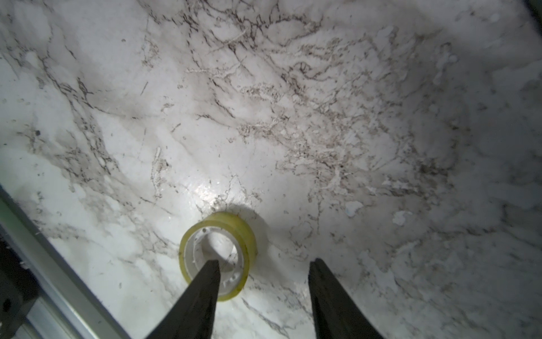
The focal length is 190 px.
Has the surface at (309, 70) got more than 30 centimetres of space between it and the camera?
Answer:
No.
